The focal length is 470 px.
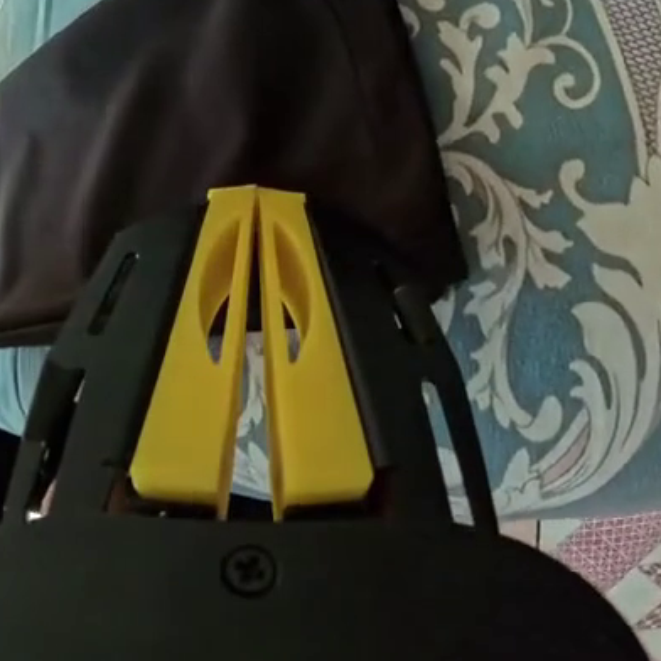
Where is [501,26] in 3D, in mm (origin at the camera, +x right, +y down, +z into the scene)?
(84, -131, 179)

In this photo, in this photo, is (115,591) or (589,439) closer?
(115,591)

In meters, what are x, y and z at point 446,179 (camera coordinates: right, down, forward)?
(0.053, -0.065, 0.202)

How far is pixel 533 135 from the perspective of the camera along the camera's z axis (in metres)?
0.182

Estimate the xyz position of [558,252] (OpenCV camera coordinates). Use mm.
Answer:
(95, -28, 184)

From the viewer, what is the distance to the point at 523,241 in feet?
0.623

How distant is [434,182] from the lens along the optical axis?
0.650ft

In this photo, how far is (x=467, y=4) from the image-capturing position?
0.184 metres

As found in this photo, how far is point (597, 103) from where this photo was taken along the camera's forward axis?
0.168m

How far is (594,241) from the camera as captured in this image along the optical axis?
0.177 metres

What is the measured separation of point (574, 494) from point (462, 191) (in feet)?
0.472

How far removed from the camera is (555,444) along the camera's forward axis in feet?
0.631

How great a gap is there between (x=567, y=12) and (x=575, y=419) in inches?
6.81

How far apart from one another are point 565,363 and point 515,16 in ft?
0.500

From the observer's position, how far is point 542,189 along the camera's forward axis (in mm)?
184

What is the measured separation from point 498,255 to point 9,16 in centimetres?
55.6

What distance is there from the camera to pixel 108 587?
4.9cm

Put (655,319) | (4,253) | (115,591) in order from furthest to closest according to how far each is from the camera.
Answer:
1. (4,253)
2. (655,319)
3. (115,591)

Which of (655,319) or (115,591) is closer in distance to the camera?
(115,591)

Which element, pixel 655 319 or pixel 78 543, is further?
pixel 655 319

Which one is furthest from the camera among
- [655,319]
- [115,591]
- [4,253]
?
[4,253]

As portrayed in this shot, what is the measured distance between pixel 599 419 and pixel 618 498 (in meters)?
0.043
